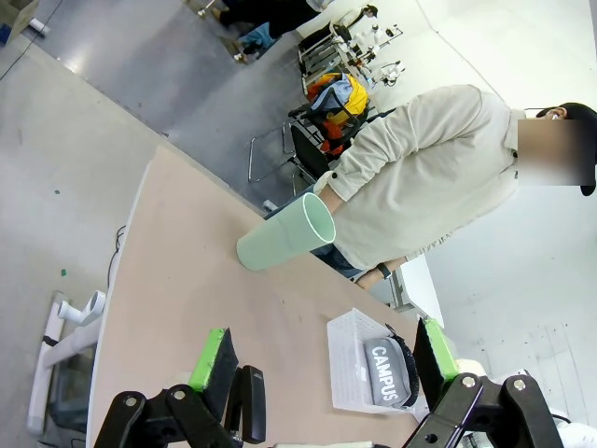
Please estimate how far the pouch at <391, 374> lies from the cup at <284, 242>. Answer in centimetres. 49.5
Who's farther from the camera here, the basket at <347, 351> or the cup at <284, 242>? basket
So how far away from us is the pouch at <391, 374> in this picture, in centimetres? 77.6
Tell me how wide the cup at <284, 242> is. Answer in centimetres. 7.4
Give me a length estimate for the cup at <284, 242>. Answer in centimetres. 17.2
